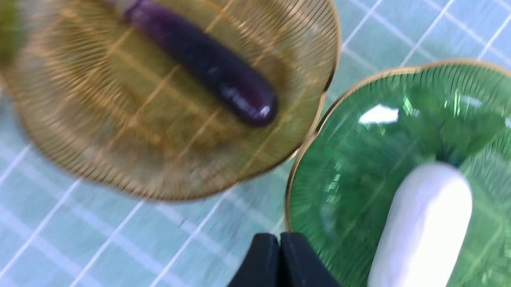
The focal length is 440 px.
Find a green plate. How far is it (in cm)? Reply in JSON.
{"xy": [453, 112], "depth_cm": 34.7}
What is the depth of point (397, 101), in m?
0.344
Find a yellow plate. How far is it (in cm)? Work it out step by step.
Location: (124, 120)
Opposite edges: (6, 84), (328, 84)
Apparent span = 328 - 6 = 322 px
Physical span ≈ 24.2 cm
Depth = focal length × physical span / apparent span = 440 × 24.2 / 322 = 33.1 cm
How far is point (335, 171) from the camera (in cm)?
34.8
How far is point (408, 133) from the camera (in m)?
0.356
